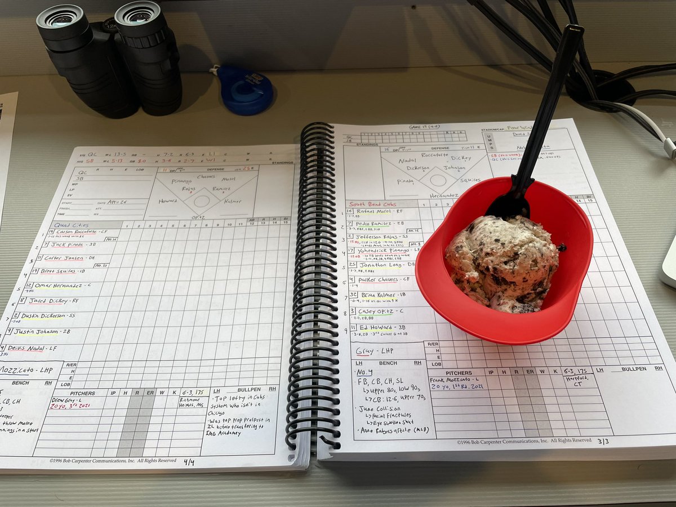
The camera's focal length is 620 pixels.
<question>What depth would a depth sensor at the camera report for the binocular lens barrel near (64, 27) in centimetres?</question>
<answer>49.8</answer>
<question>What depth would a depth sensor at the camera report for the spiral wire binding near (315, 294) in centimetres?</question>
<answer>45.8</answer>
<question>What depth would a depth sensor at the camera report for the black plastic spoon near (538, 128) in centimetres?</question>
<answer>40.1</answer>
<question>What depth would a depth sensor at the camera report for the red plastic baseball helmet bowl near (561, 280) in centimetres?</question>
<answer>43.1</answer>
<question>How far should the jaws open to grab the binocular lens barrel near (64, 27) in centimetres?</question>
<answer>4.8</answer>
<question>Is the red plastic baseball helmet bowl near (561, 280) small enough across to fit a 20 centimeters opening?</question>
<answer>Yes</answer>
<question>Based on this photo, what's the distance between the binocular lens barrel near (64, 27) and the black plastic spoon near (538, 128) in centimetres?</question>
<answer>37.8</answer>
